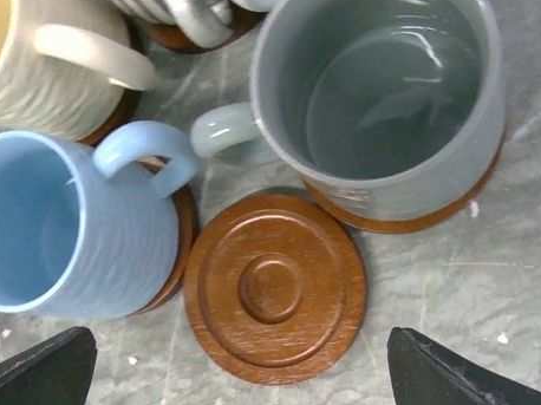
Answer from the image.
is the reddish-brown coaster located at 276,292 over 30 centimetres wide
No
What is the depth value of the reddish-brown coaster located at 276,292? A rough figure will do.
12 inches
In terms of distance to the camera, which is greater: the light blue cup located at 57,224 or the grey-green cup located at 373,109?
The light blue cup
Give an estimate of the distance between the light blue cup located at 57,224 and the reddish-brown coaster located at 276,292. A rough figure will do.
6 inches
